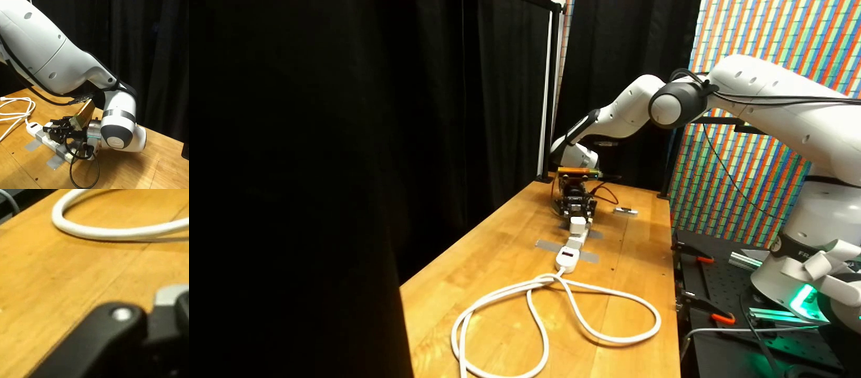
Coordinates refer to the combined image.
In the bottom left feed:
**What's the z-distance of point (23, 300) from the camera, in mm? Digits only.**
338

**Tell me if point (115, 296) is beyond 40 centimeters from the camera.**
no

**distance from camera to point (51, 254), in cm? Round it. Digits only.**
39

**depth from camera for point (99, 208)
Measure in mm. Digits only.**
462

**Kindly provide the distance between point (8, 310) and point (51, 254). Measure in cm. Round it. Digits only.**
8

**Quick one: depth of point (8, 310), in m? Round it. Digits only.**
0.33

